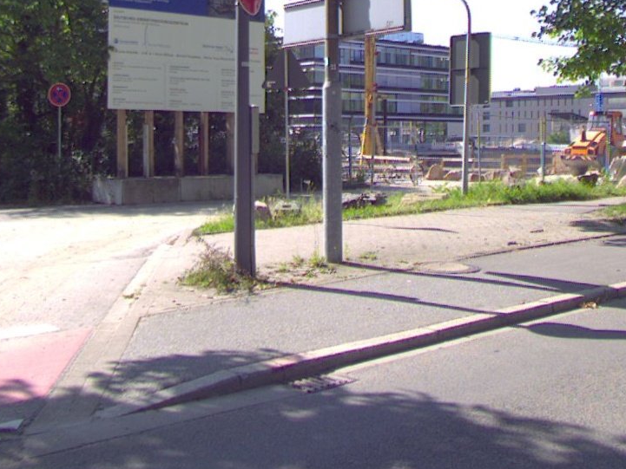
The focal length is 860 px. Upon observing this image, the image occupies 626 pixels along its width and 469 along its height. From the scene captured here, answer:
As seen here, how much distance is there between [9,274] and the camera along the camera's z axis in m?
9.06

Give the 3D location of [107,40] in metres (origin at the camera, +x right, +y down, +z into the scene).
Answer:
(-5.31, -4.80, 21.57)

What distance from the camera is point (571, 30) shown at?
54.5 feet

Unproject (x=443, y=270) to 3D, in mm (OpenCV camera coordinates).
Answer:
(1406, 366, 9663)

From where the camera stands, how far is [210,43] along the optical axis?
23238 millimetres

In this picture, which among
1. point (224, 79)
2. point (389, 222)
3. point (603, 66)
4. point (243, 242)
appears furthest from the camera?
point (224, 79)

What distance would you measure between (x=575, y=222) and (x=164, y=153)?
1420 centimetres

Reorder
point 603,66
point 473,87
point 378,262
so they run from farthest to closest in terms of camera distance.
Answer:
point 473,87, point 603,66, point 378,262

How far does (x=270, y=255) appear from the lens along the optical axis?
10.6m

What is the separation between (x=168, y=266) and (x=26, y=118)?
2041 cm

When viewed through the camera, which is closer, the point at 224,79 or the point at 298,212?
the point at 298,212

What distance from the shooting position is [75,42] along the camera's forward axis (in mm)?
21369

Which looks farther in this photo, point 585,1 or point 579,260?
point 585,1

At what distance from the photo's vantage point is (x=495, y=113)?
2094 centimetres

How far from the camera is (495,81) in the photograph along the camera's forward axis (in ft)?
59.7

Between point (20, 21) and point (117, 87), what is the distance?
16.4 feet

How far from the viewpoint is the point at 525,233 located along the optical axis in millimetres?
12760

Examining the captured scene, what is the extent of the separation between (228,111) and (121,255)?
1378cm

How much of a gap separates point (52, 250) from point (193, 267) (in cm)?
253

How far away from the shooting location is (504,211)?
16306 millimetres

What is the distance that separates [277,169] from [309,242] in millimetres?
15430

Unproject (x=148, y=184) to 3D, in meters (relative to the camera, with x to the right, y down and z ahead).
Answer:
(-4.17, -1.22, 21.64)

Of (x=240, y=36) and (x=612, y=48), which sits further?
(x=240, y=36)
